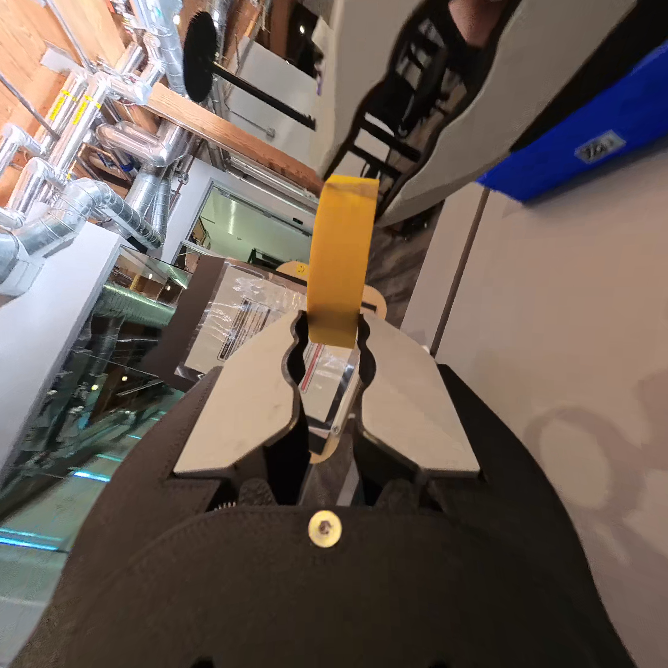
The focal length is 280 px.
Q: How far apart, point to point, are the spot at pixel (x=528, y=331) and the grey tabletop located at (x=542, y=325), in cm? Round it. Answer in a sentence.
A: A straight line from the spot at pixel (x=528, y=331) to the grey tabletop located at (x=542, y=325) would be 2 cm long.
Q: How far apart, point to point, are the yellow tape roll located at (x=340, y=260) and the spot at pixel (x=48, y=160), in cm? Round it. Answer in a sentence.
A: A straight line from the yellow tape roll located at (x=340, y=260) to the spot at pixel (x=48, y=160) would be 318 cm long.
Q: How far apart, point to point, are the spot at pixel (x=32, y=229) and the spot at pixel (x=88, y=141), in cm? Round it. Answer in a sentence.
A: A straight line from the spot at pixel (x=32, y=229) to the spot at pixel (x=88, y=141) would be 131 cm long.
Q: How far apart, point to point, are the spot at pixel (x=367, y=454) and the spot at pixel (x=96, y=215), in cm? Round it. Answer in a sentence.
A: A straight line from the spot at pixel (x=367, y=454) to the spot at pixel (x=96, y=215) would be 363 cm long.
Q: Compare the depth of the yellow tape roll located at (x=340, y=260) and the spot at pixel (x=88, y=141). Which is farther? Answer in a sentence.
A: Of the yellow tape roll located at (x=340, y=260) and the spot at pixel (x=88, y=141), the more distant from the viewpoint is the spot at pixel (x=88, y=141).
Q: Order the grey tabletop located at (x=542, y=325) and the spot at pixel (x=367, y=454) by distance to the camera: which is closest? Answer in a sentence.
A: In the depth comparison of the grey tabletop located at (x=542, y=325) and the spot at pixel (x=367, y=454), the closer one is the spot at pixel (x=367, y=454).
